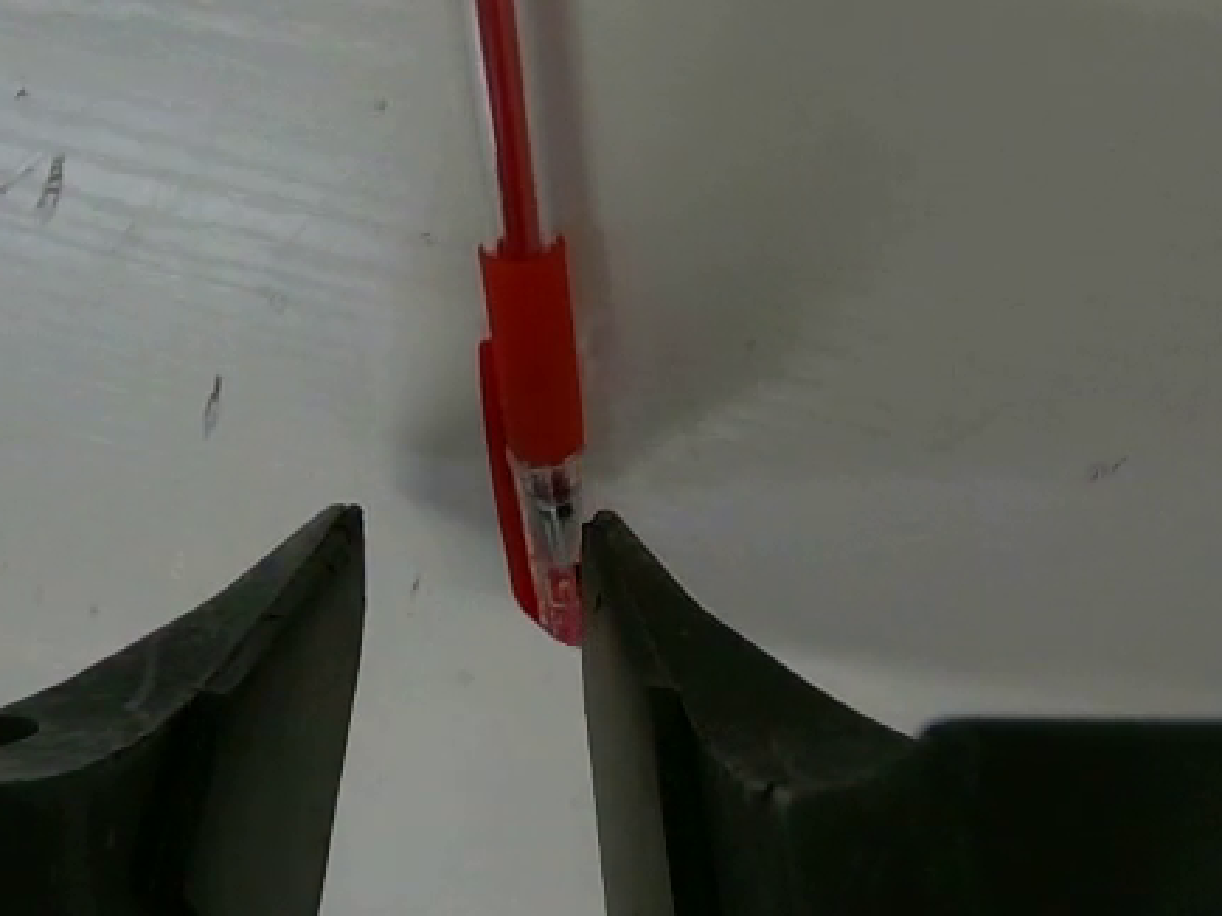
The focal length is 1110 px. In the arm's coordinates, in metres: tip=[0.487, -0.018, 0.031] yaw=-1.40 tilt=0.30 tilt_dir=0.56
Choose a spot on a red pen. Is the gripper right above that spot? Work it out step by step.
Red pen: pixel (532, 411)
Going straight down, the gripper lands at: (479, 481)
Gap right in the picture: about 0.008 m
Gap up in the picture: about 0.019 m
Picture right, in the arm's axes = (cos(yaw), sin(yaw)) = (cos(-1.40), sin(-1.40)) = (0.170, -0.985)
Picture up, in the arm's axes = (-sin(yaw), cos(yaw)) = (0.985, 0.170)
Move = gap right * picture right + gap up * picture up = 0.008 * (0.170, -0.985) + 0.019 * (0.985, 0.170) = (0.020, -0.005) m
Goal = tip + move = (0.487, -0.018) + (0.020, -0.005) = (0.507, -0.023) m
Distance to move = sqrt(0.020^2 + (-0.005)^2) = 0.021 m
Lined up (within 0.02 m)? 0.021 >= 0.02, so no
